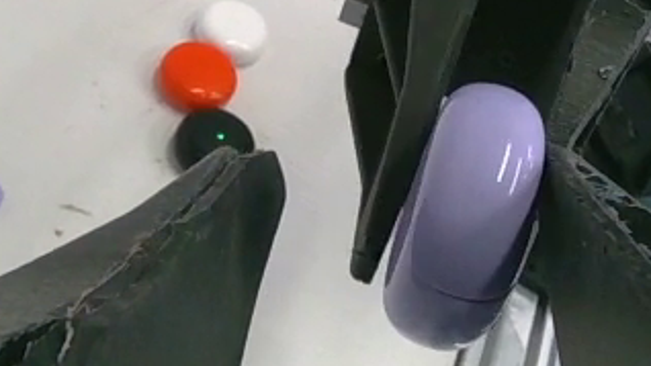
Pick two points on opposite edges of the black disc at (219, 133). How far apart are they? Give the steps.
True size: about 4.6 cm
Endpoints: (172, 145), (247, 126)
Size in the image = sqrt((247 - 172)^2 + (145 - 126)^2) = 77 px
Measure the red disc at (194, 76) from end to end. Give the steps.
True size: about 4.9 cm
Endpoints: (156, 76), (236, 76)
Size in the image = 236 - 156 = 80 px
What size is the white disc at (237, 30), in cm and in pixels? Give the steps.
True size: about 4.9 cm
Endpoints: (204, 8), (265, 50)
Size in the image = sqrt((265 - 204)^2 + (50 - 8)^2) = 74 px
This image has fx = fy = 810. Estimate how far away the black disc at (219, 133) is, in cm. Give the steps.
Depth = focal length * true size / size in the image = 810 * 4.6 / 77 = 48.4 cm
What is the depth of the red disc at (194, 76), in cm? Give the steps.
Depth = focal length * true size / size in the image = 810 * 4.9 / 80 = 49.6 cm
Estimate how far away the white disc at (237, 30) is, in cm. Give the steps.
Depth = focal length * true size / size in the image = 810 * 4.9 / 74 = 53.6 cm
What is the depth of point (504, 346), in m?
0.51
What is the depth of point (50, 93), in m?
0.47
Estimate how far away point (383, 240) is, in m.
0.16
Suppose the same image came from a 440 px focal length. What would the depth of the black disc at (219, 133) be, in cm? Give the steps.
Depth = focal length * true size / size in the image = 440 * 4.6 / 77 = 26.3 cm
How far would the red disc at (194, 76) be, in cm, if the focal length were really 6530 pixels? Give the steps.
Depth = focal length * true size / size in the image = 6530 * 4.9 / 80 = 400.0 cm
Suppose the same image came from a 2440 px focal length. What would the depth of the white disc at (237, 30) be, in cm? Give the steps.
Depth = focal length * true size / size in the image = 2440 * 4.9 / 74 = 161.6 cm
